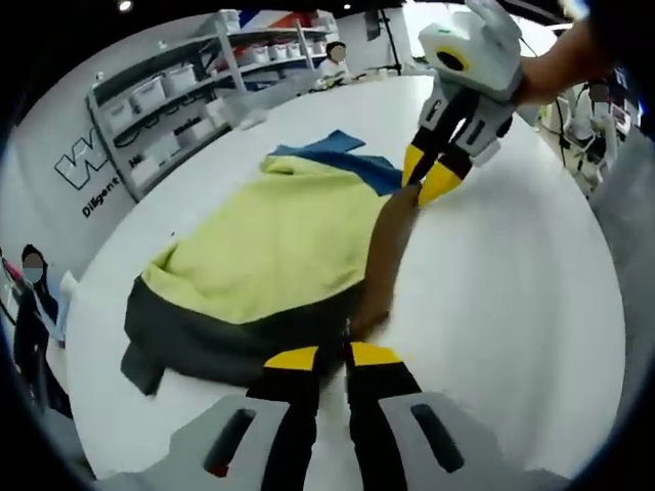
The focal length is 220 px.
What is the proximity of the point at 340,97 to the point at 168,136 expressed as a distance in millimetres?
1880

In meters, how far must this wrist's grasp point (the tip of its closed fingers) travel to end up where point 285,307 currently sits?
0.035

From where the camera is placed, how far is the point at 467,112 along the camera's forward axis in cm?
14.6

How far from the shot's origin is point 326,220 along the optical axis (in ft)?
0.647

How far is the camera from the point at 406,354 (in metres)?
0.110

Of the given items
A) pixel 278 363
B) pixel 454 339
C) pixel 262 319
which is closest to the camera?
pixel 278 363

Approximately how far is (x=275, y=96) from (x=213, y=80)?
107.6 cm

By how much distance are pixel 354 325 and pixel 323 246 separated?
0.241 ft

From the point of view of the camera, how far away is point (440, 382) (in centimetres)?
9.2

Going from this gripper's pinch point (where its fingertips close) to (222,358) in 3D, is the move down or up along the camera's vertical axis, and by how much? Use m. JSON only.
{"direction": "down", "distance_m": 0.023}

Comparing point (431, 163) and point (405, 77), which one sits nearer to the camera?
point (431, 163)

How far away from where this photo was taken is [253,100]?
3.368ft

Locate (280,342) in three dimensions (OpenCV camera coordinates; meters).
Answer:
(-0.032, 0.060, 0.122)

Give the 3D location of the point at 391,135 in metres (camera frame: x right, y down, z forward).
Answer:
(0.101, -0.186, 0.328)

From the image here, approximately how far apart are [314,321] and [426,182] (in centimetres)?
14.8

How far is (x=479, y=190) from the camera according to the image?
0.188 meters

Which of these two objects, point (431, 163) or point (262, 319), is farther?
point (431, 163)

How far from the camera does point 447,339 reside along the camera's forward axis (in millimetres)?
108

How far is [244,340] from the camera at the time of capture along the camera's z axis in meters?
0.124

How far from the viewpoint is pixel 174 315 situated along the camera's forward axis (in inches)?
5.22

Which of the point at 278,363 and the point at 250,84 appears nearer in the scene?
the point at 278,363

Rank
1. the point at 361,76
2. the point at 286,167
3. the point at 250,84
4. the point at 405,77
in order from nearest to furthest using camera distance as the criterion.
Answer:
the point at 286,167, the point at 405,77, the point at 361,76, the point at 250,84

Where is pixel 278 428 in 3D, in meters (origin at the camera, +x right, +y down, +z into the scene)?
(-0.015, 0.052, 0.044)

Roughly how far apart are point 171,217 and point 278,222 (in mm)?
282

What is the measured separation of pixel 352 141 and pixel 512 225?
0.904 ft

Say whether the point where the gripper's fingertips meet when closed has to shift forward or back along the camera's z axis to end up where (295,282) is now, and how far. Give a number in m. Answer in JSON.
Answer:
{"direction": "forward", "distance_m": 0.032}

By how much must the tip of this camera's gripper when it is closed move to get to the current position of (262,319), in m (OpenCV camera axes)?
(-0.044, -0.001, 0.010)
